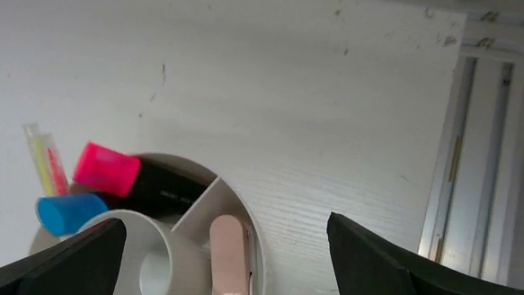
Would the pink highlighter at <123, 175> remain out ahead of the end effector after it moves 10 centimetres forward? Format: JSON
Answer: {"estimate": false}
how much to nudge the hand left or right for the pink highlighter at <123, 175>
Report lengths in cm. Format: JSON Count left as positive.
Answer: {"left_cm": 6.4}
